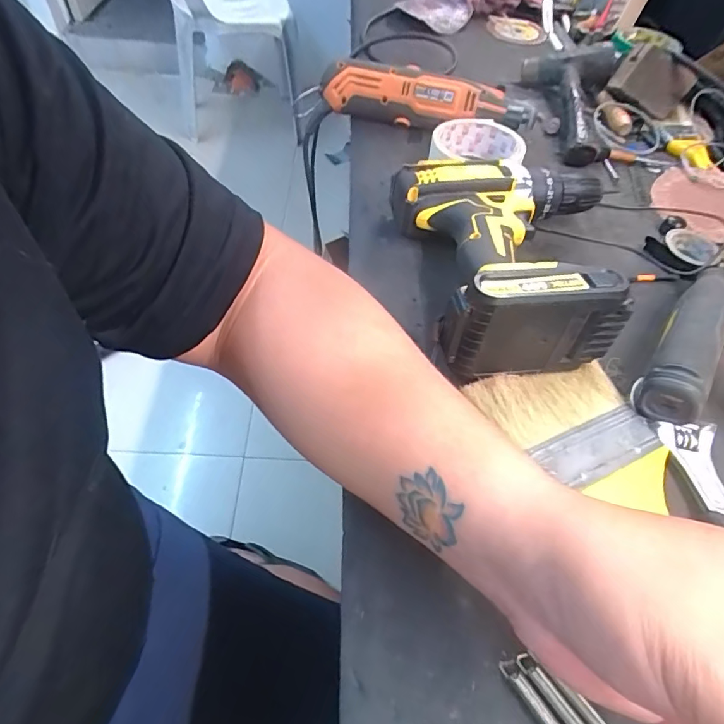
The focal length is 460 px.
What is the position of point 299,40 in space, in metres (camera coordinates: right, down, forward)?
(-0.220, -1.122, 1.607)

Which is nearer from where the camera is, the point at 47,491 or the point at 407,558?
the point at 47,491

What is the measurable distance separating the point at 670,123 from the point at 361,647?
2.174 feet

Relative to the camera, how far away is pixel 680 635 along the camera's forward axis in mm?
134

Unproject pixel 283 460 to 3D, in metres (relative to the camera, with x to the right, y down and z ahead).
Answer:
(-0.185, 0.233, 1.083)

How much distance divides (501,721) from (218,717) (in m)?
0.370

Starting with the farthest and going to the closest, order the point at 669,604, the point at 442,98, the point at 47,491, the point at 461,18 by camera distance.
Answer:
1. the point at 461,18
2. the point at 442,98
3. the point at 47,491
4. the point at 669,604

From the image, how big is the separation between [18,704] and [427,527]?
0.236 metres

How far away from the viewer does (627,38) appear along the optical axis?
670 mm

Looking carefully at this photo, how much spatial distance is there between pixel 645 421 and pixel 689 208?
27.6 cm

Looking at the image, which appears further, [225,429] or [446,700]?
[225,429]

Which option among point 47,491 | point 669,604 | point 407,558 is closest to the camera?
point 669,604

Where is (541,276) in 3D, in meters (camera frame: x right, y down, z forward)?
(0.111, -0.053, 0.284)

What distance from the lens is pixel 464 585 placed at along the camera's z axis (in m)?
0.253

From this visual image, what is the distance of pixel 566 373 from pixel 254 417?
0.869 m

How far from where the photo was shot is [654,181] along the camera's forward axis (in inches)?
19.66

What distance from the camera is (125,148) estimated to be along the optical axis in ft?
0.779

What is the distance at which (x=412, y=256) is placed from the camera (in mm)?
404

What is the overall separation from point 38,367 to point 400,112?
0.458m

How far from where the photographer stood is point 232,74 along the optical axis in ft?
6.846

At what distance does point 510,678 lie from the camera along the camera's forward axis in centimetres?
23.0

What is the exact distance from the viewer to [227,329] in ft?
0.956

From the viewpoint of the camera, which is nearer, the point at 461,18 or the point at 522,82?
the point at 522,82
